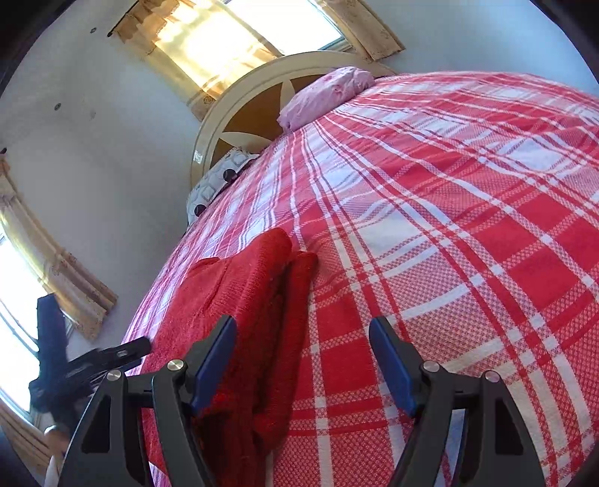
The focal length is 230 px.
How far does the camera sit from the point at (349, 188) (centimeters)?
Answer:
The camera is 26.9 centimeters from the point at (349, 188).
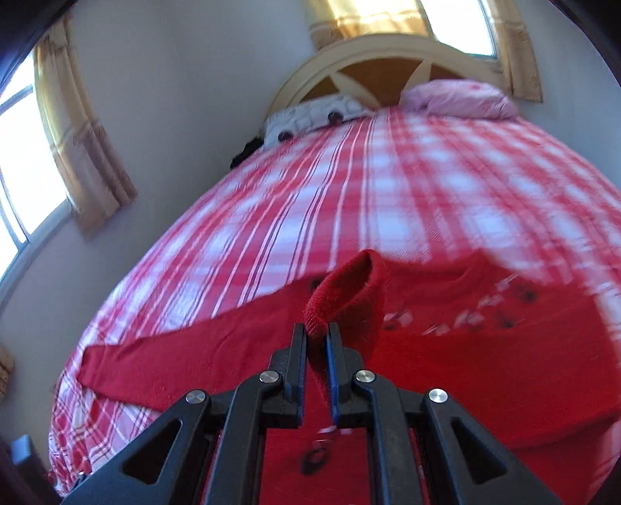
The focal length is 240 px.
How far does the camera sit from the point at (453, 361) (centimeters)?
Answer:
The camera is 17.7 centimeters from the point at (453, 361).
